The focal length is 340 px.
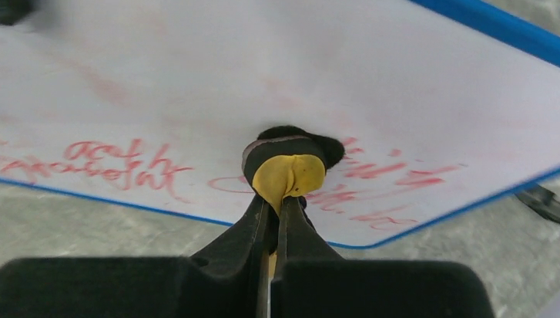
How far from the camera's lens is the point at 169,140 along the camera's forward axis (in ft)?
0.539

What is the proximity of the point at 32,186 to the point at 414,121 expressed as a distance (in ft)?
0.777

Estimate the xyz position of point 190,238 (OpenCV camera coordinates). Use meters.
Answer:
(-0.067, 0.060, 0.252)

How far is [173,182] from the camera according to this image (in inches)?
8.11

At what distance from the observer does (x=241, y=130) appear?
149 millimetres

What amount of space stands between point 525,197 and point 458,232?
0.227 feet

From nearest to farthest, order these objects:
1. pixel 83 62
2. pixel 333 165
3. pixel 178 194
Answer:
1. pixel 83 62
2. pixel 333 165
3. pixel 178 194

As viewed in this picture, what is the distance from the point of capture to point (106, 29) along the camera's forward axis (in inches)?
4.18

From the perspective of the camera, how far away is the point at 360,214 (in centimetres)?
20.4

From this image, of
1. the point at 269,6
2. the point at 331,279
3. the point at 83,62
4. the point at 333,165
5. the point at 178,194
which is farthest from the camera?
the point at 178,194

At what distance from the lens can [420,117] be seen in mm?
120

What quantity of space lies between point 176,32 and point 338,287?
99mm

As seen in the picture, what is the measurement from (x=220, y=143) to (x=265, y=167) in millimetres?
44

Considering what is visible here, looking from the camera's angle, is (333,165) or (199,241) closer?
(333,165)

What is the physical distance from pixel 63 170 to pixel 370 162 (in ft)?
0.582

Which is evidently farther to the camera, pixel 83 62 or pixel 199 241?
pixel 199 241

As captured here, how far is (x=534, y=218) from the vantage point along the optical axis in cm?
31.9

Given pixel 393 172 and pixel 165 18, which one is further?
pixel 393 172

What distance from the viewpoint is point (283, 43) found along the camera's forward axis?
0.104m

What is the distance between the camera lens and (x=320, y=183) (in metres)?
0.130

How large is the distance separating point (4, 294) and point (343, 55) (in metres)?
0.095

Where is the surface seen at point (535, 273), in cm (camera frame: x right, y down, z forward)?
(26.3, 11.8, 33.2)

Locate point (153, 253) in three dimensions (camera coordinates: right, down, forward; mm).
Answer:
(-93, 69, 248)
